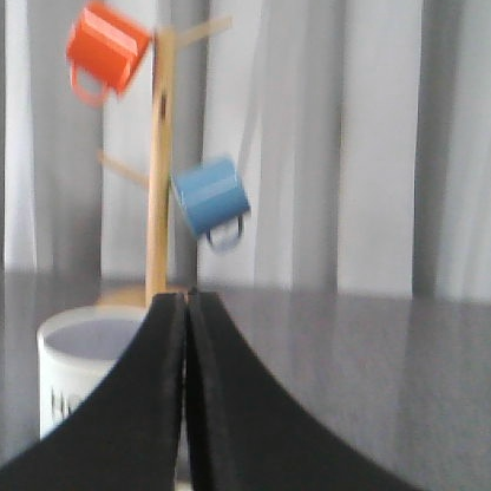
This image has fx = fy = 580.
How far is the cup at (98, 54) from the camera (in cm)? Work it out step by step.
Physical size ≈ 7.3 cm
Opposite edges: (69, 37), (133, 75)
Apparent size = √((133 - 69)² + (75 - 37)²) = 74 px
Distance = focal length × physical size / apparent size = 580 × 7.3 / 74 = 57.2 cm
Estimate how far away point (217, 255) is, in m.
0.757
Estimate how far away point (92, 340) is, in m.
0.357
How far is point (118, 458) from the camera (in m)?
0.061
